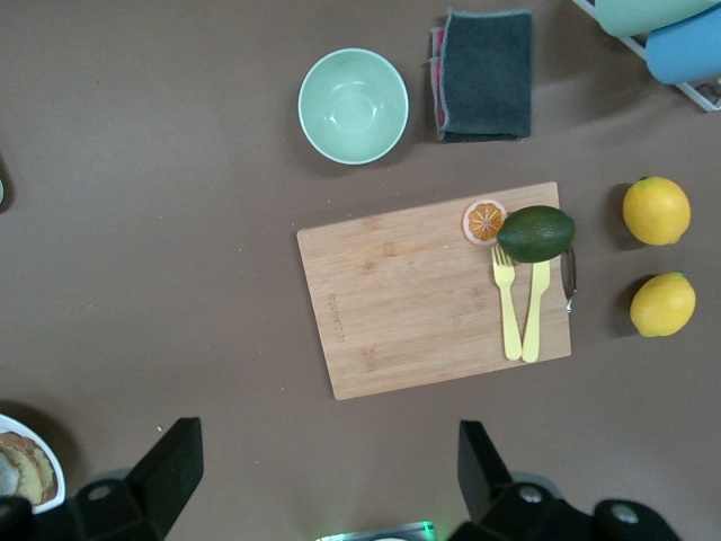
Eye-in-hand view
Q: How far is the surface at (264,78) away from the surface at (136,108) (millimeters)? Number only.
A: 158
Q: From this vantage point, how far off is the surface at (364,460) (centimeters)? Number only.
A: 63.9
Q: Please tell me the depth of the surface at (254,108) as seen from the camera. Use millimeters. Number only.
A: 523
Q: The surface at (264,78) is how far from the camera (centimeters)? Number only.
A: 51.5
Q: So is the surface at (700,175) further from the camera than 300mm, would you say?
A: yep
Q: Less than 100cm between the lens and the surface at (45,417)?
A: yep
